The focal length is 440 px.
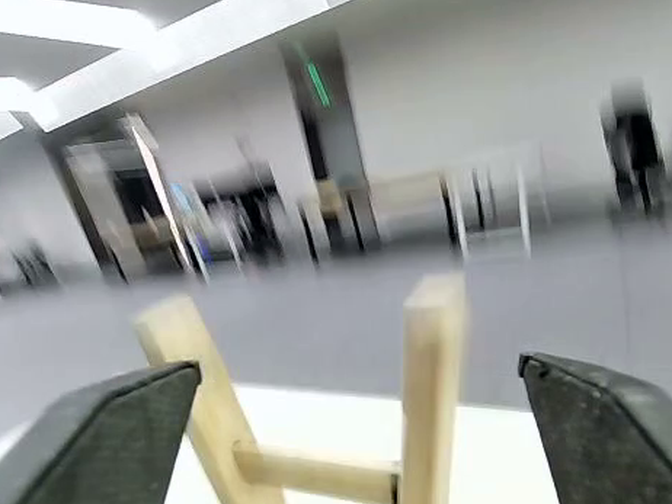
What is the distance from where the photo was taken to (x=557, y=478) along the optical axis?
8.1 centimetres

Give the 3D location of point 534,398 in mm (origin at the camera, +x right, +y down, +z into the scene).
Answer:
(45, 33, 93)

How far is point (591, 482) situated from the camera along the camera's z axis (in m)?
0.068

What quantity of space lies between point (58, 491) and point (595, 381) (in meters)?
0.086

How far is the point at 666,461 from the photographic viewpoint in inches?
2.11

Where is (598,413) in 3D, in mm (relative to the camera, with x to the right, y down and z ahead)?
(44, 27, 68)

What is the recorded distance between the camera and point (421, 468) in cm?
16.0

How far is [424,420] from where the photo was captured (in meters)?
0.154

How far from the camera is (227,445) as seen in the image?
22.1 centimetres

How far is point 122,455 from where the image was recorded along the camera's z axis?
0.074 metres

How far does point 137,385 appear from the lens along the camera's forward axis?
81 mm

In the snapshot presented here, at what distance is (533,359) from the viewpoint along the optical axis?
9.6cm

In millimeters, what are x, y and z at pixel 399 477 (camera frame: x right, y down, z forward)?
(28, 100, 183)

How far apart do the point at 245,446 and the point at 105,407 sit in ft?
0.558

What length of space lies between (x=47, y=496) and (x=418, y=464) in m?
0.132
